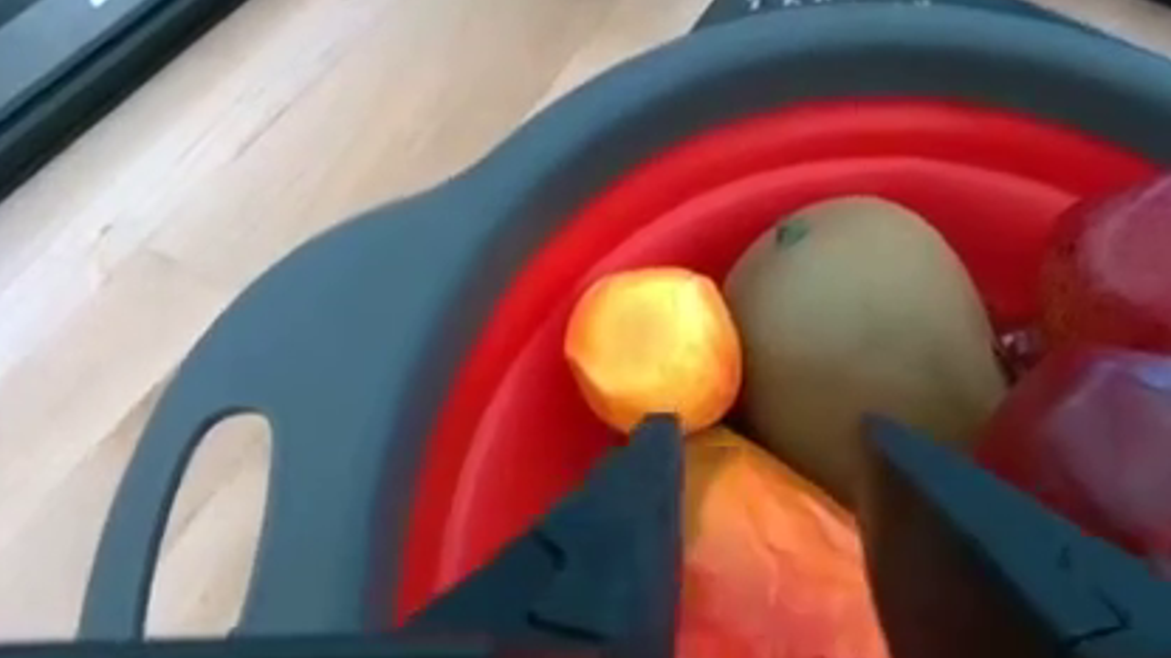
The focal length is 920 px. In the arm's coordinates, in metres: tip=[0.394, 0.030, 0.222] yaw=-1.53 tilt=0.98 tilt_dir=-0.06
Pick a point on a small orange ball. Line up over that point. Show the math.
Small orange ball: at (653, 345)
Where the gripper would land: (714, 548)
Error right in the picture ≈ -0.012 m
Error up in the picture ≈ 0.027 m
Picture right, in the arm's axes = (cos(yaw), sin(yaw)) = (cos(-1.53), sin(-1.53)) = (0.041, -0.999)
Picture up, in the arm's axes = (-sin(yaw), cos(yaw)) = (0.999, 0.041)
Move = error right × picture right + error up × picture up = -0.012 × (0.041, -0.999) + 0.027 × (0.999, 0.041) = (0.026, 0.013) m
New position = tip + move = (0.394, 0.030) + (0.026, 0.013) = (0.420, 0.043) m
Distance to move = √(0.026² + 0.013²) = 0.029 m
Already lined up (within 0.02 m)? 0.029 ≥ 0.02, so no
